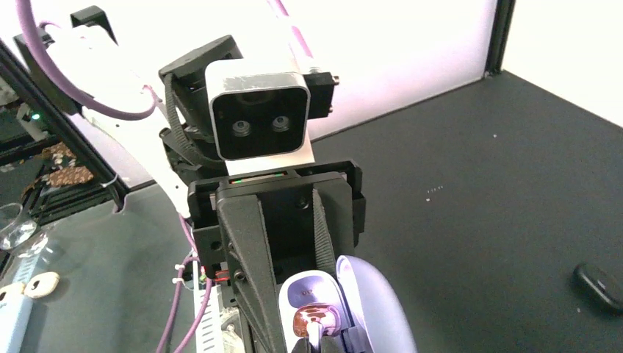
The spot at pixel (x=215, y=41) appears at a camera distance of 22.7 centimetres.
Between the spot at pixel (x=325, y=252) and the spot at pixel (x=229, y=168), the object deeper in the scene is the spot at pixel (x=229, y=168).
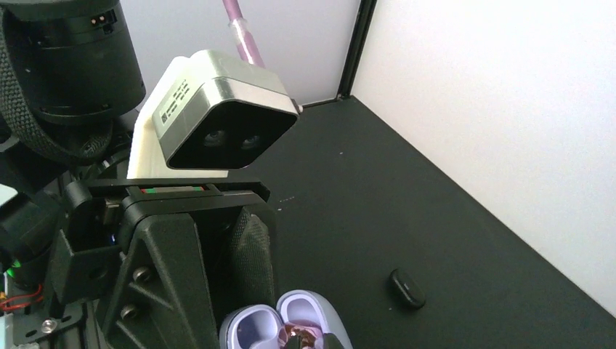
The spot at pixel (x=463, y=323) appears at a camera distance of 47.9 centimetres.
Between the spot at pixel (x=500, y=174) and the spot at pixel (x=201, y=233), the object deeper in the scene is the spot at pixel (x=500, y=174).
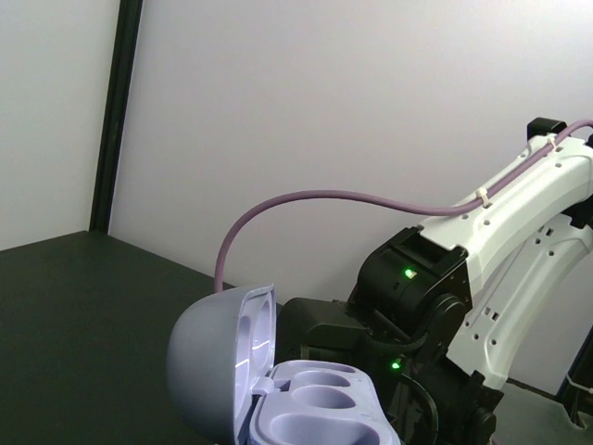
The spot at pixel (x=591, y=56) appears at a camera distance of 58.7 centimetres.
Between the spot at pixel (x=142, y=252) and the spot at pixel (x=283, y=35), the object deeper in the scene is the spot at pixel (x=142, y=252).
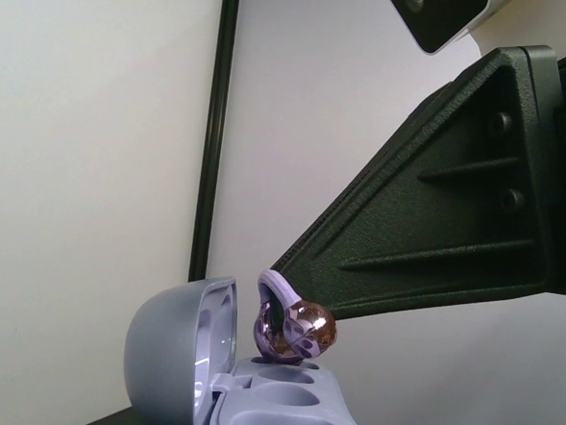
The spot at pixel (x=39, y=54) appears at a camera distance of 60.5 centimetres.
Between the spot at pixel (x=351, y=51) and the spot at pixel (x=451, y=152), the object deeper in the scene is the spot at pixel (x=351, y=51).
